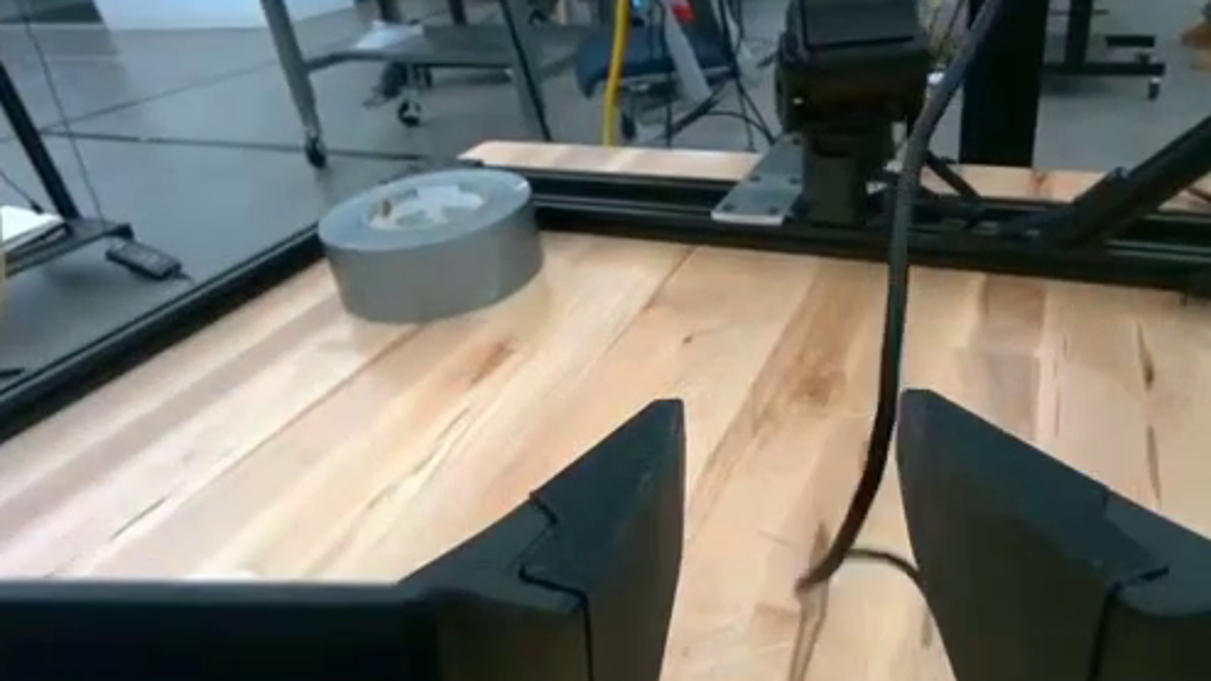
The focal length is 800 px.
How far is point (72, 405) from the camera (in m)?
0.43
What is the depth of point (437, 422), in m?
0.39
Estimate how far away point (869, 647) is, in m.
0.26
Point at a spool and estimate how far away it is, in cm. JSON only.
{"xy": [430, 241], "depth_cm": 47.2}
